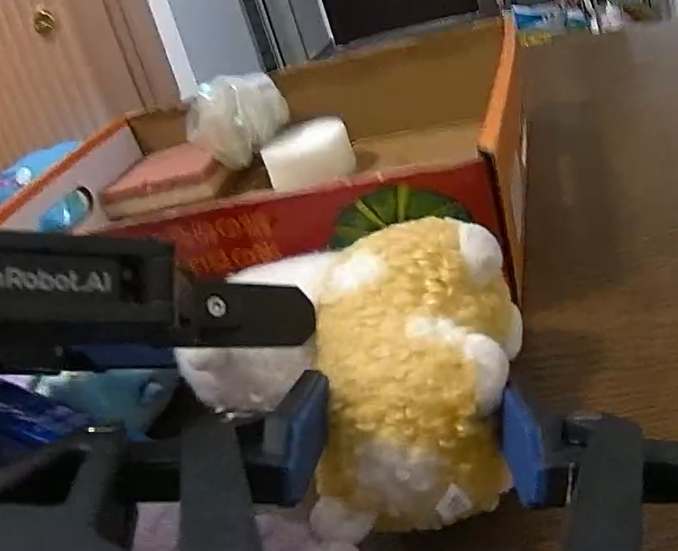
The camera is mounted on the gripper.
Measure how far the spot at (596, 271) and the spot at (310, 153) are from each other. (in centimeters) Answer in JSON.
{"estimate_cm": 21.0}

How distant is the spot at (271, 298) from the spot at (164, 169)? (in centimeters) Answer in JSON.
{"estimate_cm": 32.9}

What's the range from the camera to the spot at (273, 157)? (in centimeters) Answer in JSON.
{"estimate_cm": 41.0}

Can you tell how much farther the camera is from the spot at (164, 169) than from the spot at (596, 271)? (in centimeters) Answer in JSON.
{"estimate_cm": 20.7}

How far off is the spot at (674, 214) from the spot at (602, 190)? (in centimeters) Answer in JSON.
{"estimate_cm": 4.5}

I wonder if the spot at (674, 214) is further away from the camera than the spot at (271, 298). Answer in JSON.
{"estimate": true}

Depth estimate for the spot at (602, 190), please. (in centimeters) Answer in JSON.
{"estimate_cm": 30.0}

